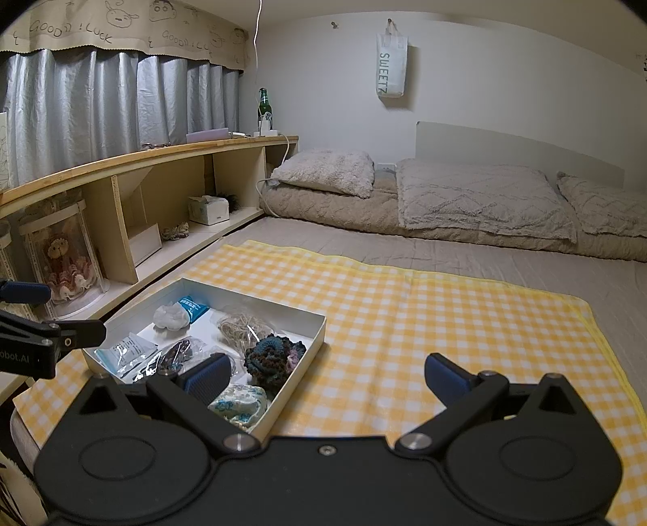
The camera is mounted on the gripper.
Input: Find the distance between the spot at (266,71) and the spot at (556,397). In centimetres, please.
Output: 161.0 cm
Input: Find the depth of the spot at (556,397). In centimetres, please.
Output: 6.7 cm
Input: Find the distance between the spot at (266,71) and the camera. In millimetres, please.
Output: 1199 mm
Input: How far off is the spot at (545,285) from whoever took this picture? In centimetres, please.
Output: 65.2 cm
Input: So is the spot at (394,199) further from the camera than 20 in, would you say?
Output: yes
